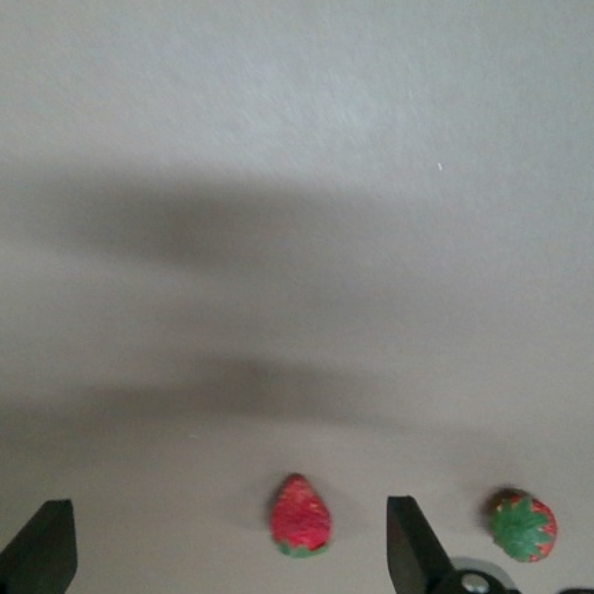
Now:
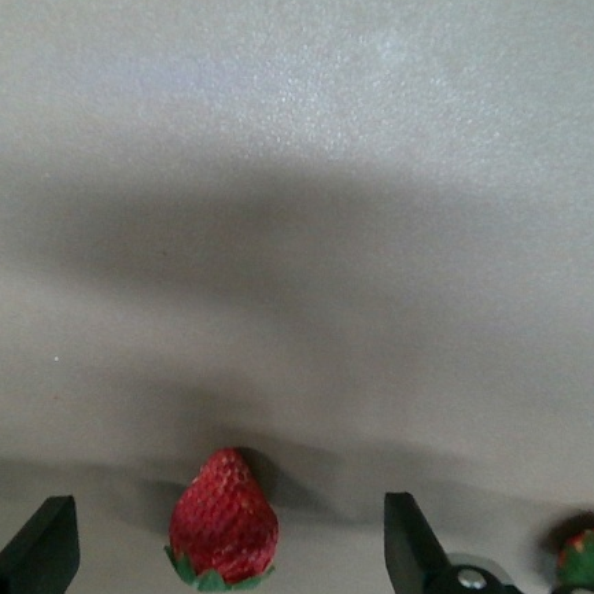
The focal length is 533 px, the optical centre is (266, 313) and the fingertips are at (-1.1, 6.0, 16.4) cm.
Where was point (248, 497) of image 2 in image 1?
[315, 504]
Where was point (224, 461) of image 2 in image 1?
[297, 484]
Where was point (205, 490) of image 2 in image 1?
[291, 503]
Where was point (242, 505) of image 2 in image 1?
[313, 509]
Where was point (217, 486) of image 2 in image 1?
[298, 500]
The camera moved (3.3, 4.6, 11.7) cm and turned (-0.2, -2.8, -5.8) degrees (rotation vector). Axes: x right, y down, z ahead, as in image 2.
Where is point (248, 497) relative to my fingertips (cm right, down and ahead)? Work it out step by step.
Match in image 1: (315, 504)
Lens distortion: small
Corrected for the turn = (315, 504) rotated by (0.2, 2.8, 5.8) degrees = (322, 508)
Disparity in x = 322 − 248 = 74 px
Pixels from centre = 322 − 266 = 56 px
Depth = (focal length × move right − pixels from centre × move ahead) ÷ disparity = (533 × 3.3 − 56 × 11.7) ÷ 74 = (1758.9 − 655.2) ÷ 74 = 1103.7 ÷ 74 = 14.9 cm
Right of the camera = (x − centre x) × depth ÷ focal length = (248 − 266) × 14.9 ÷ 533 = -0.5 cm
Down from the camera = (y − centre y) × depth ÷ focal length = (497 − 313) × 14.9 ÷ 533 = 5.1 cm
Offset = (right, down, depth) − fingertips = (-0.5, 5.1, 14.9) − (-1.1, 6.0, 16.4) = (0.6, -0.9, -1.5) cm
Between the fingers? yes
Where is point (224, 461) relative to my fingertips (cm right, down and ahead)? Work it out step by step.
Match in image 1: (297, 484)
Lens distortion: small
Corrected for the turn = (297, 484) rotated by (0.2, 2.8, 5.8) degrees = (306, 486)
Disparity in x = 306 − 224 = 82 px
Pixels from centre = 306 − 266 = 40 px
Depth = (focal length × move right − pixels from centre × move ahead) ÷ disparity = (533 × 3.3 − 40 × 11.7) ÷ 82 = (1758.9 − 468) ÷ 82 = 1290.9 ÷ 82 = 15.7 cm
Right of the camera = (x − centre x) × depth ÷ focal length = (224 − 266) × 15.7 ÷ 533 = -1.2 cm
Down from the camera = (y − centre y) × depth ÷ focal length = (461 − 313) × 15.7 ÷ 533 = 4.4 cm
Offset = (right, down, depth) − fingertips = (-1.2, 4.4, 15.7) − (-1.1, 6.0, 16.4) = (-0.1, -1.6, -0.7) cm
Between the fingers? maybe
